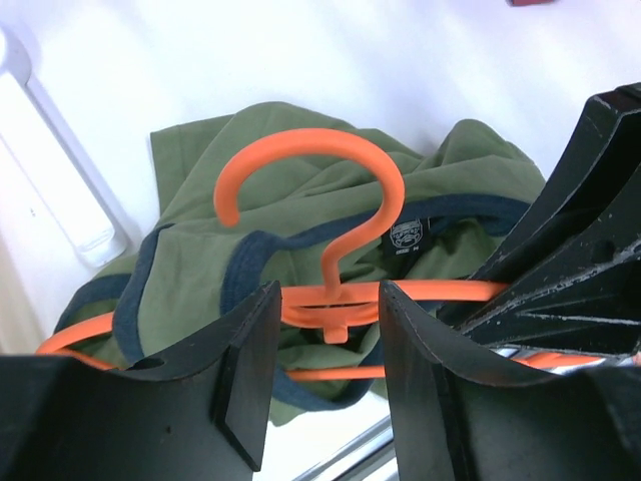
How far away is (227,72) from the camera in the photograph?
33.4cm

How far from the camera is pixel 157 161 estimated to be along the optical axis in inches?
12.15

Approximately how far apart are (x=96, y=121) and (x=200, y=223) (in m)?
0.158

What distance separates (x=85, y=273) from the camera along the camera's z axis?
0.961 feet

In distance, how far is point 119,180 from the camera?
1.006ft

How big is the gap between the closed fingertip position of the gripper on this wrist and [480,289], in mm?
75

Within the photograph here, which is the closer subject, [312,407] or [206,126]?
[312,407]

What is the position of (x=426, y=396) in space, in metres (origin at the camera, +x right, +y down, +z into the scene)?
(0.020, 0.031, 0.077)

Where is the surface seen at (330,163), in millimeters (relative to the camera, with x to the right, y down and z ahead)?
(3, -59, 299)

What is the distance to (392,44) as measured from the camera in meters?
0.363

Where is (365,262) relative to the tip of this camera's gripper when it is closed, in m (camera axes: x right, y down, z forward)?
(0.027, -0.004, 0.133)

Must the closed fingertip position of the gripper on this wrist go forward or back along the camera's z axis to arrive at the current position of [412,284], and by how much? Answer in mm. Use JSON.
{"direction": "forward", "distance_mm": 23}

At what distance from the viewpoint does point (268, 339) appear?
0.406ft

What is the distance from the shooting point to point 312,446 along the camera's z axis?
0.989 ft

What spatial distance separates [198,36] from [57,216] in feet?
0.617

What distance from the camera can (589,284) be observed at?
0.525 ft

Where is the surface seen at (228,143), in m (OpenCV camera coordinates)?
(-0.069, -0.069, 0.279)

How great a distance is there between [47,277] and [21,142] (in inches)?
3.91

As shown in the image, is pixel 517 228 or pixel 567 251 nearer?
pixel 567 251

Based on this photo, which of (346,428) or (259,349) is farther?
(346,428)

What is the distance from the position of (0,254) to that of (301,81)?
272mm

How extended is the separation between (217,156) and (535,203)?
0.204 m

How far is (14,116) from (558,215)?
356 mm

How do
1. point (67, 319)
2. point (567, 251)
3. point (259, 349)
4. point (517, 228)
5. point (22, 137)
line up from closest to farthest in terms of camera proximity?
point (259, 349) → point (567, 251) → point (517, 228) → point (67, 319) → point (22, 137)

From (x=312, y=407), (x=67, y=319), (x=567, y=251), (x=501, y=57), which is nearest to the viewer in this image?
(x=567, y=251)

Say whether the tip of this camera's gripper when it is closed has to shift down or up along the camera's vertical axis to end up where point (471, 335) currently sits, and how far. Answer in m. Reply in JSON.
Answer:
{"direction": "down", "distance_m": 0.025}

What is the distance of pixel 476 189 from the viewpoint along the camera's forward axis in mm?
273
